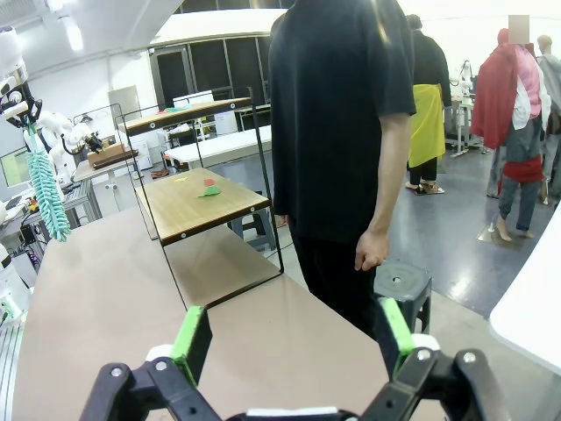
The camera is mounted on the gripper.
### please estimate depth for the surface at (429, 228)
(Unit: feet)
The range from the camera to the surface at (429, 228) is 7.2 feet.

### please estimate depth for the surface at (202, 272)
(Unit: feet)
The range from the camera to the surface at (202, 272) is 2.2 feet.

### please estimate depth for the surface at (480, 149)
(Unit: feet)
The range from the camera to the surface at (480, 149) is 12.4 feet.

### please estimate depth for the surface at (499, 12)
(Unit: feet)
The range from the camera to the surface at (499, 12) is 11.3 feet.

